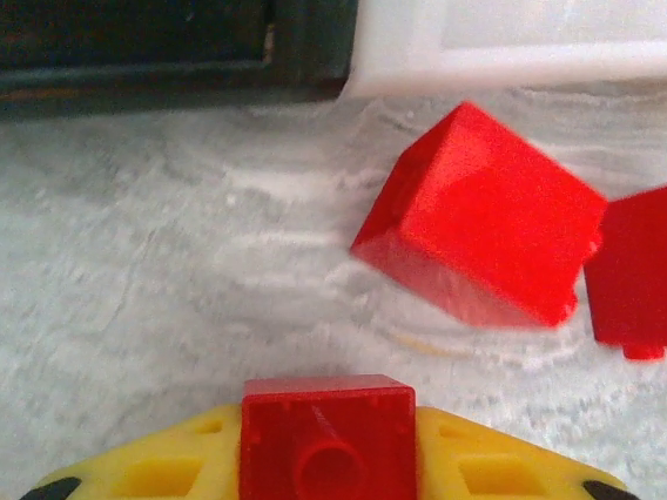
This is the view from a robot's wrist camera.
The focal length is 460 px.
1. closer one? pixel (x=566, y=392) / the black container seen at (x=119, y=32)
The black container seen at (x=119, y=32).
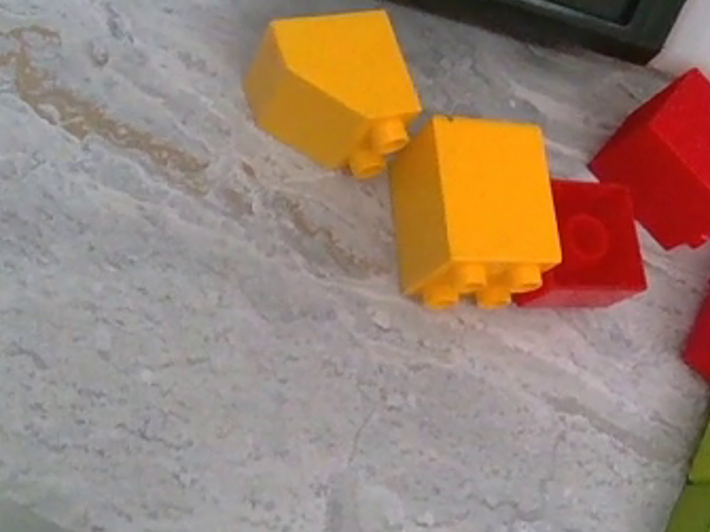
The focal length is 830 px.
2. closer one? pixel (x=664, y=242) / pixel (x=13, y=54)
Pixel (x=13, y=54).
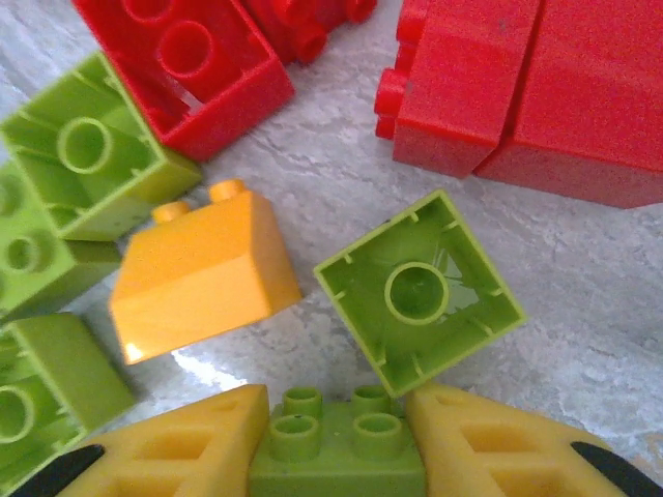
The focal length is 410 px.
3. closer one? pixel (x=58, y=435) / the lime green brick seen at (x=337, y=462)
The lime green brick seen at (x=337, y=462).
